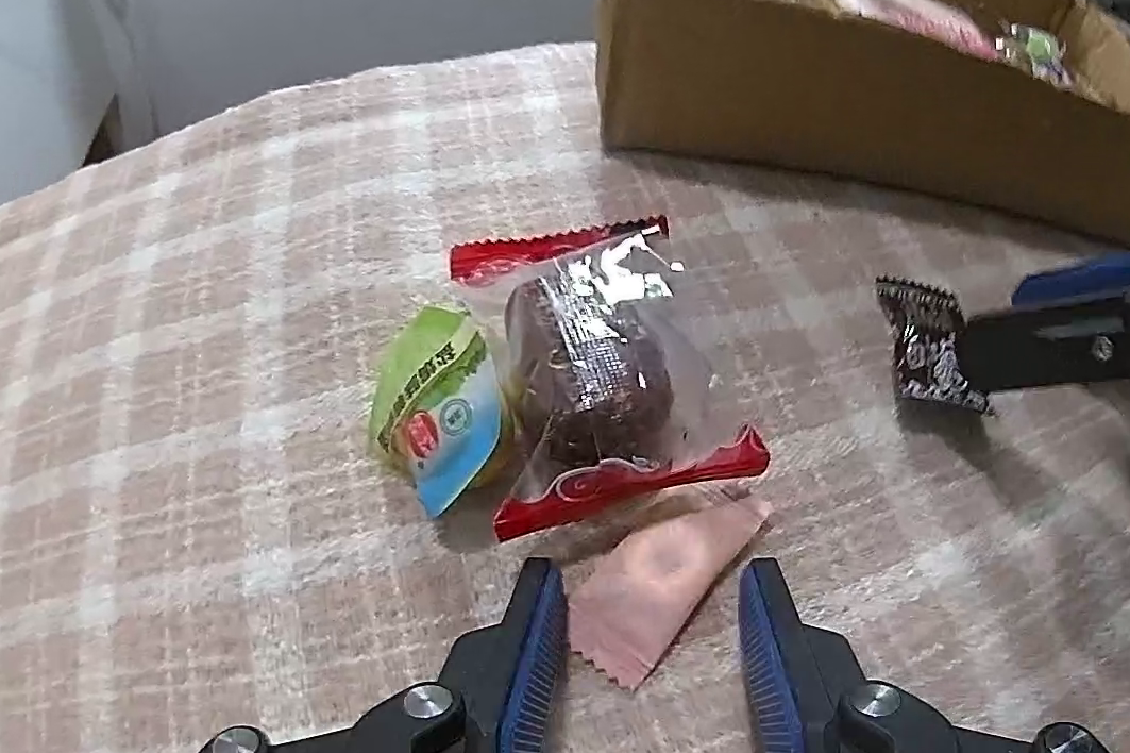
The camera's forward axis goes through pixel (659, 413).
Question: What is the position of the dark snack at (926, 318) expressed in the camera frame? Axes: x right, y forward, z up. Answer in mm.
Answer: (76, 170, 25)

